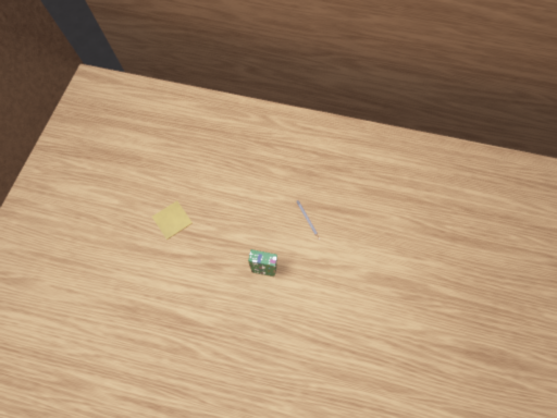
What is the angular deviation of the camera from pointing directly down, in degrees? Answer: About 21°
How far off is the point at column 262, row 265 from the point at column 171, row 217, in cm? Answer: About 30.3 centimetres
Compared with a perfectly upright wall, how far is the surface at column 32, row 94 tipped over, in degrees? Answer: About 0°
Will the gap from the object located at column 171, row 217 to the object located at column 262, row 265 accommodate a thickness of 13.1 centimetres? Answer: Yes
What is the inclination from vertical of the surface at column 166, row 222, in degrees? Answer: About 90°
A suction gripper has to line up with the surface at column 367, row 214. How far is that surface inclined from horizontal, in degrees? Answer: About 0°
